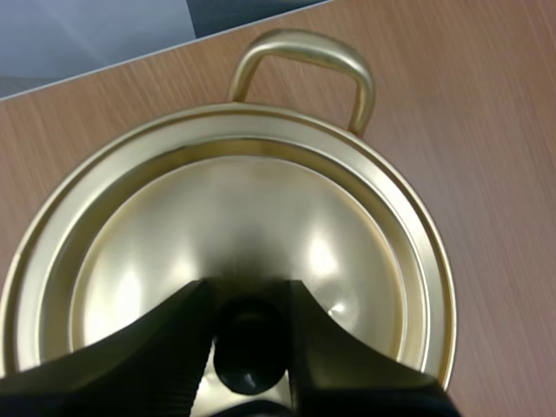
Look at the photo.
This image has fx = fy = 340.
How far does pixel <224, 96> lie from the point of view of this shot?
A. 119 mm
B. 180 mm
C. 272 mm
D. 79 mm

B. 180 mm

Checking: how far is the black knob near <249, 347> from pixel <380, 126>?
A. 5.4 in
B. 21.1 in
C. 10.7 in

A. 5.4 in

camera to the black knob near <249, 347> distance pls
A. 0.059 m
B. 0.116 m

B. 0.116 m

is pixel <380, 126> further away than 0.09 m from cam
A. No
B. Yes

B. Yes

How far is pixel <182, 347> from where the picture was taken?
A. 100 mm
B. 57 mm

A. 100 mm

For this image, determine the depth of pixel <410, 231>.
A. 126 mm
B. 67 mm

A. 126 mm

